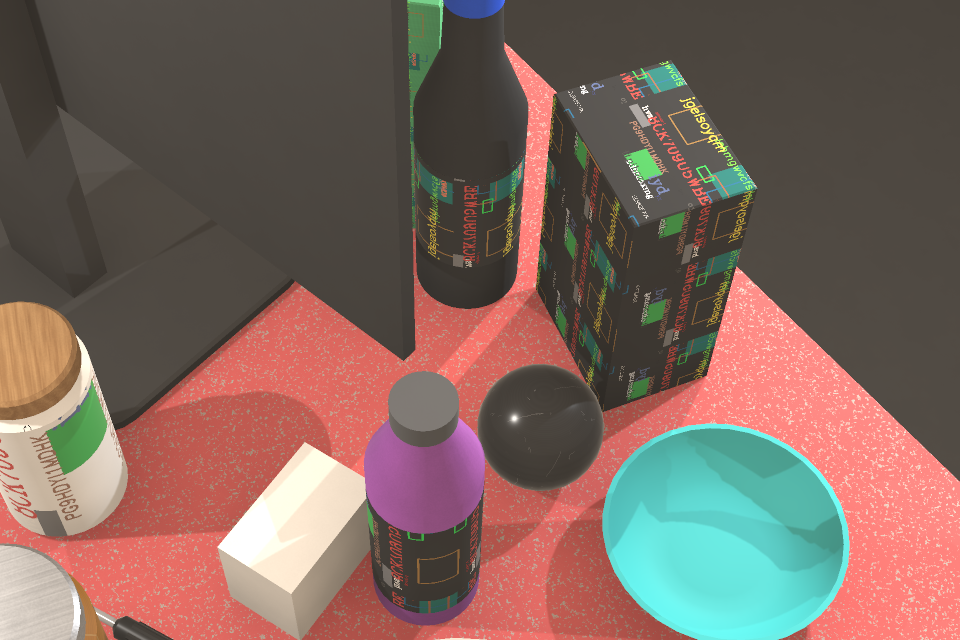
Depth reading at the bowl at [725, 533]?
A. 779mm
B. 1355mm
A
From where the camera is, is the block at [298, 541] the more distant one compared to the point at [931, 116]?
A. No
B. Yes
A
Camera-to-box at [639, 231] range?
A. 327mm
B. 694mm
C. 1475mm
B
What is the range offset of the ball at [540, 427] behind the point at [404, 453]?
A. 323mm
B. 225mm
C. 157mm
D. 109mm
D
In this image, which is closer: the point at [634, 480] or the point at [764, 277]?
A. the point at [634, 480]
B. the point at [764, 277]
A
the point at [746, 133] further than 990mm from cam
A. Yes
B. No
A
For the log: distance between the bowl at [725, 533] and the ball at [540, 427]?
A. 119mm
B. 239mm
A
